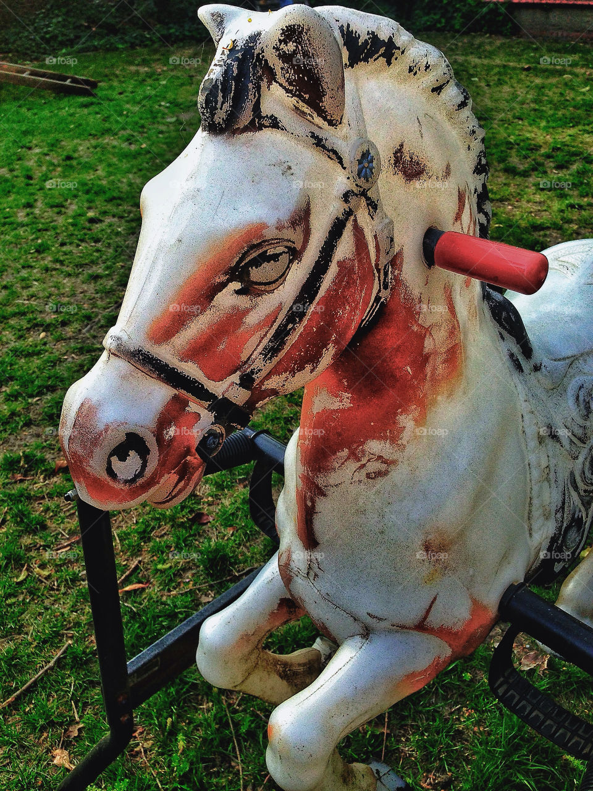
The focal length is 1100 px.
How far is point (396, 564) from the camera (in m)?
1.01
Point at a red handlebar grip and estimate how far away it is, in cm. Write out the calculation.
Location: (492, 262)
Edges: (435, 246), (546, 276)
Span in pixels = sqrt((546 - 435)**2 + (276 - 246)**2) = 115 px
Real span ~ 9.0 cm
Distance = focal length * real span / span in pixels = 1100 * 9.0 / 115 = 86.1 cm
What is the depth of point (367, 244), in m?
0.88
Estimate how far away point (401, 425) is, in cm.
97.6
